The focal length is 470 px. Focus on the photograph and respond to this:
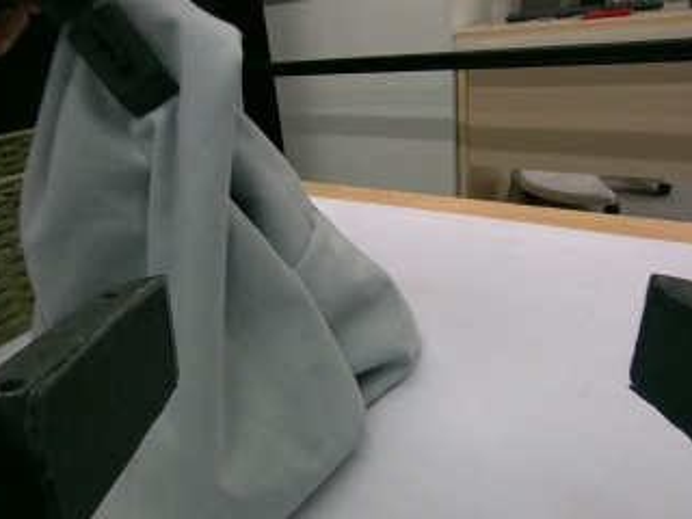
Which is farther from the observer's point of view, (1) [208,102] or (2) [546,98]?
(2) [546,98]

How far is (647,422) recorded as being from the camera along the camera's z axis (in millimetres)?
237

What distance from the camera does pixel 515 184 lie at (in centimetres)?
209.9

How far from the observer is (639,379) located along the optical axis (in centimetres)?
9.1

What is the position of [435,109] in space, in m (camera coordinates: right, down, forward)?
(0.304, -0.508, 1.578)

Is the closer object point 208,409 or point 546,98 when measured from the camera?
point 208,409

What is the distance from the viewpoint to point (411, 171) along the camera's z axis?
1.724m

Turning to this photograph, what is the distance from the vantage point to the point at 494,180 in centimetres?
191.8

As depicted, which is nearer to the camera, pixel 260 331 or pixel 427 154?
pixel 260 331

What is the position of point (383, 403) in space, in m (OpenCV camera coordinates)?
(0.022, 0.084, 0.275)

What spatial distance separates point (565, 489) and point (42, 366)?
224mm

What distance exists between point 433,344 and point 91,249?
21.1 centimetres

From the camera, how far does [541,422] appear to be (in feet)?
0.808

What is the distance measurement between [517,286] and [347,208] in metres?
0.246

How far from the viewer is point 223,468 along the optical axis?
20.4cm

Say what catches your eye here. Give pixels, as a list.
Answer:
- cloth (228, 282)

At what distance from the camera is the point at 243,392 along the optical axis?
0.721 ft

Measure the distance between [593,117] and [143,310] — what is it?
5.021 ft
